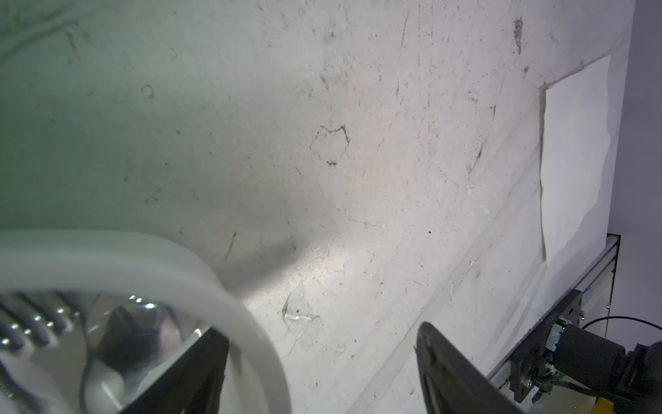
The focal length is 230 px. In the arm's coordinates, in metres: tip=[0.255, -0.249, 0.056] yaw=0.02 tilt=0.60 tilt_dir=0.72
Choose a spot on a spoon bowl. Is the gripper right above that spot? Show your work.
Spoon bowl: at (136, 323)
Going straight down, the gripper lands at: (289, 295)
Gap right in the image ≈ -0.068 m
Gap up in the image ≈ 0.004 m
Image right, in the arm's axes = (cos(yaw), sin(yaw)) = (cos(0.02), sin(0.02)) = (1.000, 0.020)
Image up, in the arm's axes = (-sin(yaw), cos(yaw)) = (-0.020, 1.000)
Move = gap right * image right + gap up * image up = -0.068 * (1.000, 0.020) + 0.004 * (-0.020, 1.000) = (-0.068, 0.003) m
Goal = tip + move = (0.255, -0.249) + (-0.068, 0.003) = (0.187, -0.246) m
Distance to move = sqrt((-0.068)^2 + 0.003^2) = 0.068 m
Lined up (within 0.02 m)? 0.068 >= 0.02, so no
